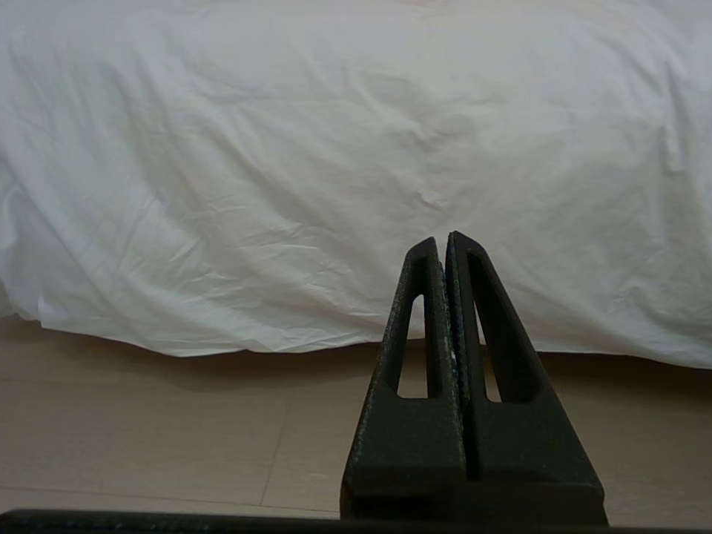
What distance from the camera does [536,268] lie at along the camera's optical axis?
0.584m

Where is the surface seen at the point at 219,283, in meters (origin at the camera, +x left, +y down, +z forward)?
(0.182, 0.022, 0.674)

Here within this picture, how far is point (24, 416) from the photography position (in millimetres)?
888

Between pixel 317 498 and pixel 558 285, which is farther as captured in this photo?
pixel 317 498

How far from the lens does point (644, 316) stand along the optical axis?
1.960 feet

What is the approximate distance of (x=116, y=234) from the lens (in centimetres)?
65.0

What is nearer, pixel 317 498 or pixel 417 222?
pixel 417 222

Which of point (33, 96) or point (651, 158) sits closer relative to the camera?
point (651, 158)

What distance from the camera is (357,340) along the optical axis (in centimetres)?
72.8

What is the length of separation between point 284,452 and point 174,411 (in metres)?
0.220

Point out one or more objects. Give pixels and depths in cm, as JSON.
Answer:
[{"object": "duvet", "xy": [400, 148], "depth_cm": 56.9}]

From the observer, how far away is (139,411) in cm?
87.3

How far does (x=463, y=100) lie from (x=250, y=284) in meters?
0.359

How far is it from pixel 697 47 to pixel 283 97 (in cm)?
47.8

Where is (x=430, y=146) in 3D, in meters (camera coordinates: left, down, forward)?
(-0.088, -0.140, 0.562)

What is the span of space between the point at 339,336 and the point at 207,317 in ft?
0.606

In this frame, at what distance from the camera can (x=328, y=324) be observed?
0.702 meters

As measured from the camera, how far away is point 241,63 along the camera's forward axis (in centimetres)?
59.1
